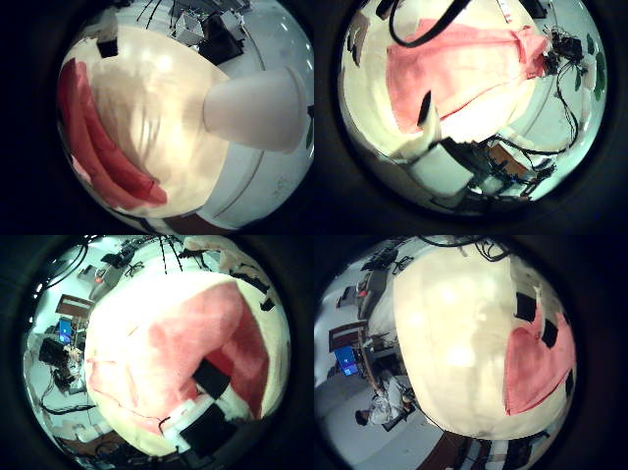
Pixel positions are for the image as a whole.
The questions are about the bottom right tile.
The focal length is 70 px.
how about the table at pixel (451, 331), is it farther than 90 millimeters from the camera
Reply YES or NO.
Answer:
YES
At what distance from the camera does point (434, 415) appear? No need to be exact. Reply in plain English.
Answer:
235 millimeters or so.
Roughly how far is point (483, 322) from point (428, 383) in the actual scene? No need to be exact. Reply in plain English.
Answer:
Approximately 224 millimeters.
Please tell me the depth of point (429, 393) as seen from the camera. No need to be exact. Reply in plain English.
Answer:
It's 206 millimeters away.
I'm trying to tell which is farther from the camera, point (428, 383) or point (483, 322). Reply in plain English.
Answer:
That would be point (428, 383).
